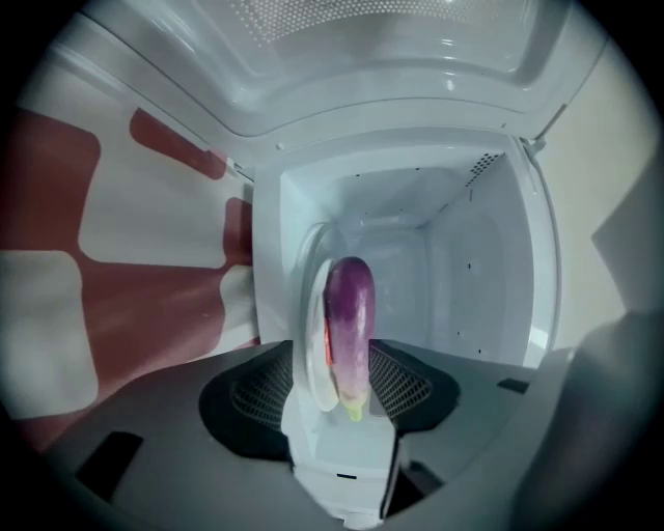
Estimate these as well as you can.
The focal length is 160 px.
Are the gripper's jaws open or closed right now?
The jaws are apart, with a gap between the two fingers.
Guess how far the surface at (350,168) is from the lens. (Unit: centimeters) No need to be exact. Just the number.
11
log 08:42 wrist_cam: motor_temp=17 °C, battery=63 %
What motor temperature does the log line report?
17 °C
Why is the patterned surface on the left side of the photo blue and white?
It isn't blue and white; the pattern is red and white.
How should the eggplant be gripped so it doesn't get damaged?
Gently around the middle, without squeezing hard.
